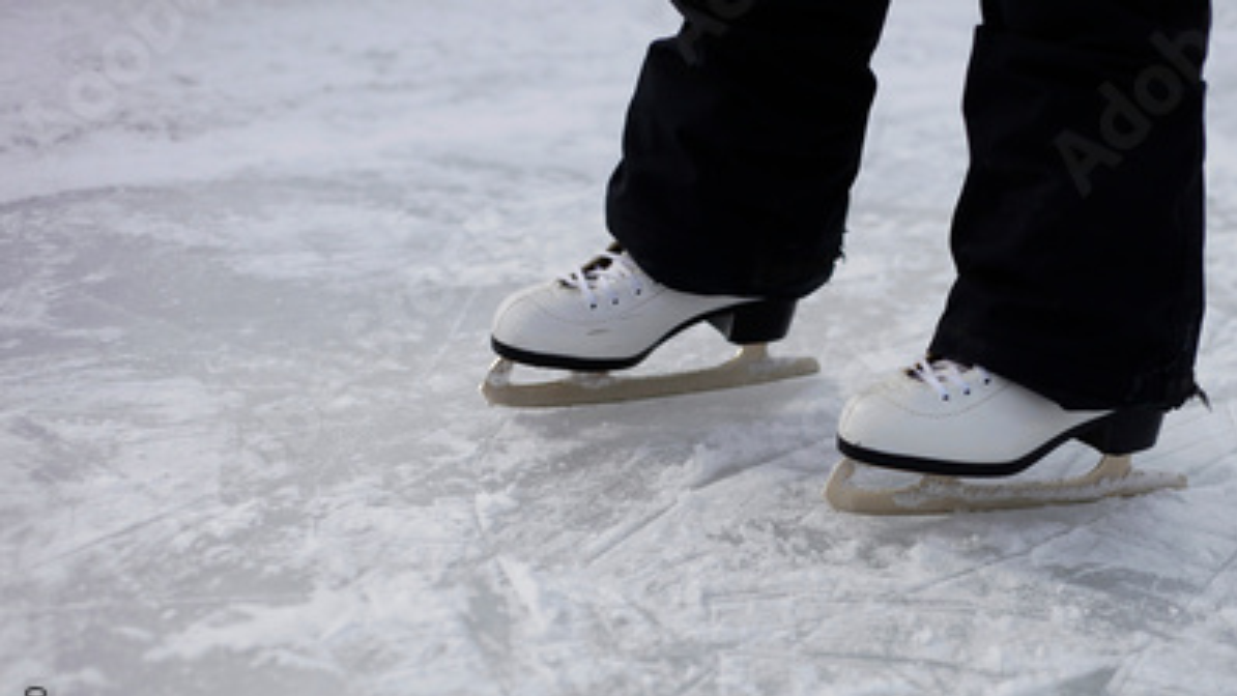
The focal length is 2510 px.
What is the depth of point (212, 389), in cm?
206.7
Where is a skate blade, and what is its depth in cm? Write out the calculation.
Location: (996, 492)
Edge pixels: (828, 498), (1185, 483)
Span in the image = sqrt((1185 - 828)^2 + (498 - 483)^2) = 357 px
True span ≈ 27.3 cm
Depth = focal length * true span / span in the image = 2510 * 27.3 / 357 = 191.9 cm
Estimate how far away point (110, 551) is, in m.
1.79
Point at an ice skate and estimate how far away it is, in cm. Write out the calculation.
Location: (980, 445)
Edge pixels: (837, 442), (1185, 480)
Span in the image = sqrt((1185 - 837)^2 + (480 - 442)^2) = 350 px
True span ≈ 26.2 cm
Depth = focal length * true span / span in the image = 2510 * 26.2 / 350 = 187.9 cm
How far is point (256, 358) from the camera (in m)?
2.14
